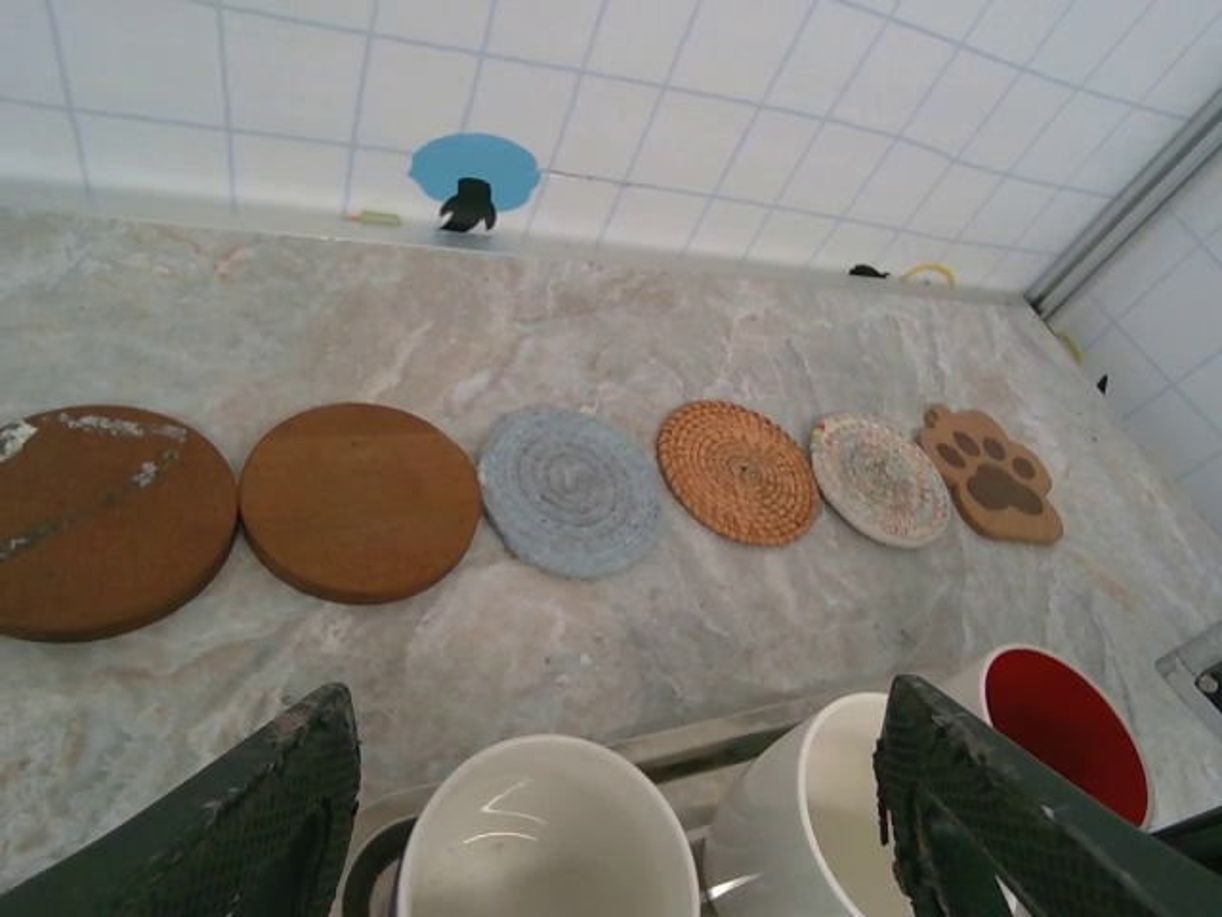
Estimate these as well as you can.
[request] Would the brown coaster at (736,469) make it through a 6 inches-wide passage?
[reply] yes
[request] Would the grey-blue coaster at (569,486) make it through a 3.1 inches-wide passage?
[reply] no
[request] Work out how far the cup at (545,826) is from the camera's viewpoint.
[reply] Around 27.0 centimetres.
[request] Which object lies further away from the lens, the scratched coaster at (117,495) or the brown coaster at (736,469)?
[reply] The brown coaster is farther.
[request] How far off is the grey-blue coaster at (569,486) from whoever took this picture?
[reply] That's 40.3 centimetres.
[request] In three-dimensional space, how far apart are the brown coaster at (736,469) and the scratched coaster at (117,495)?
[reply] It's about 31.8 centimetres.
